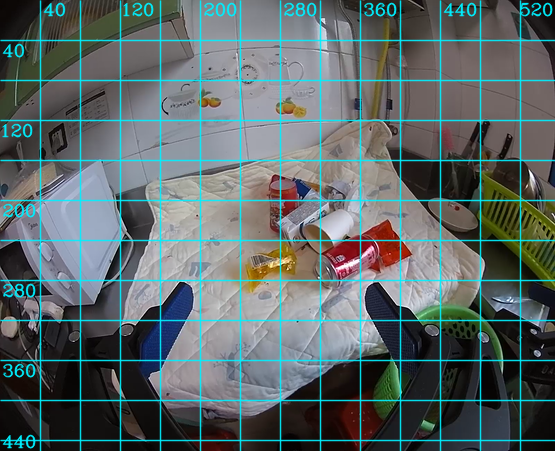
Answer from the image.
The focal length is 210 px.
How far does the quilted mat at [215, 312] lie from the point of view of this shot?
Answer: It's about 0.326 m away.
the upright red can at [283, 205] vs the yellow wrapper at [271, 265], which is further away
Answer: The upright red can is further away.
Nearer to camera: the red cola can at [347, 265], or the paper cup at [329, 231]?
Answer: The red cola can sits closer.
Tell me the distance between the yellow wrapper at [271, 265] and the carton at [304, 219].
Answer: approx 0.114 m
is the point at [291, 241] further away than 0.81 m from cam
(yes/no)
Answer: no
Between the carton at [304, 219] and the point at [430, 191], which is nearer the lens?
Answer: The carton at [304, 219] is the nearer one.
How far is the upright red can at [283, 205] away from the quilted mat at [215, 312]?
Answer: Looks like 0.255 m.
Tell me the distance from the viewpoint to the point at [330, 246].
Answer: Depth: 0.389 m.
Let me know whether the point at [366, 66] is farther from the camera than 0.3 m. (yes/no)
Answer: yes
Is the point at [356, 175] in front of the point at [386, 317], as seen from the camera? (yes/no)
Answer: no
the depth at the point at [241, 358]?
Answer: Around 0.257 m.
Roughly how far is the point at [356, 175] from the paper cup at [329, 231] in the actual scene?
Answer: It comes to 0.321 m.
